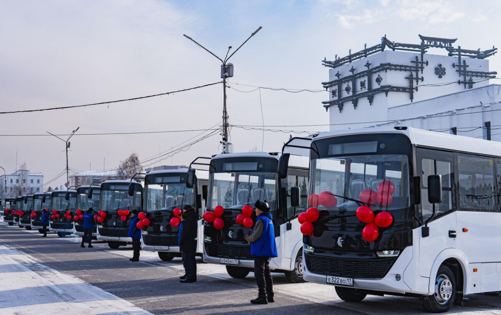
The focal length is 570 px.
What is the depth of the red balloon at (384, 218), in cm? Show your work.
Edges: (374, 219), (393, 219)
Real size: about 29.2 cm
Size in pixels = 393 - 374 = 19 px
Distance from the camera = focal length * real size / size in pixels = 570 * 29.2 / 19 = 876.0 cm
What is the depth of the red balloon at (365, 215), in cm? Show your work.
Edges: (356, 214), (374, 214)
Real size: about 27.9 cm
Size in pixels = 374 - 356 = 18 px
Distance from the camera = focal length * real size / size in pixels = 570 * 27.9 / 18 = 883.5 cm
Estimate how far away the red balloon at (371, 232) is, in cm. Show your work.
Edges: (370, 223), (370, 242)
Real size: about 29.2 cm
Size in pixels = 242 - 223 = 19 px
Distance from the camera = focal length * real size / size in pixels = 570 * 29.2 / 19 = 876.0 cm
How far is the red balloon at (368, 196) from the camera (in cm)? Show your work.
Edges: (359, 196), (376, 196)
Real size: about 28.4 cm
Size in pixels = 376 - 359 = 17 px
Distance from the camera = focal length * real size / size in pixels = 570 * 28.4 / 17 = 952.2 cm
